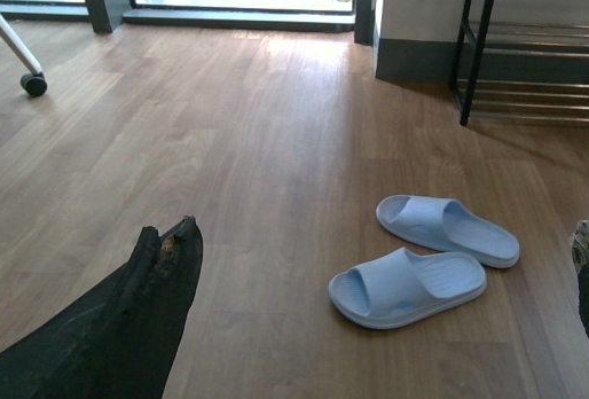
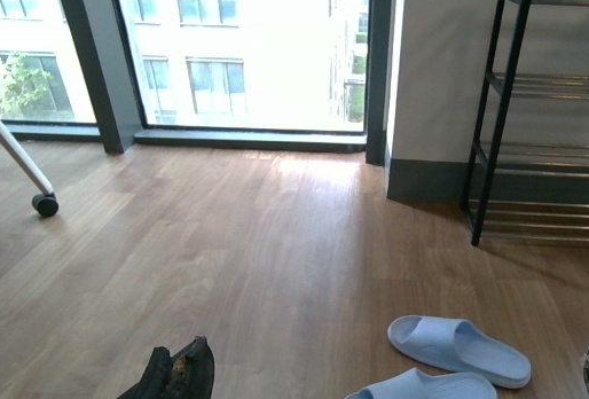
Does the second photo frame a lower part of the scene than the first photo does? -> no
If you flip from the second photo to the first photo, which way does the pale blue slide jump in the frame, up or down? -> up
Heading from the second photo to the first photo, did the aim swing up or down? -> down
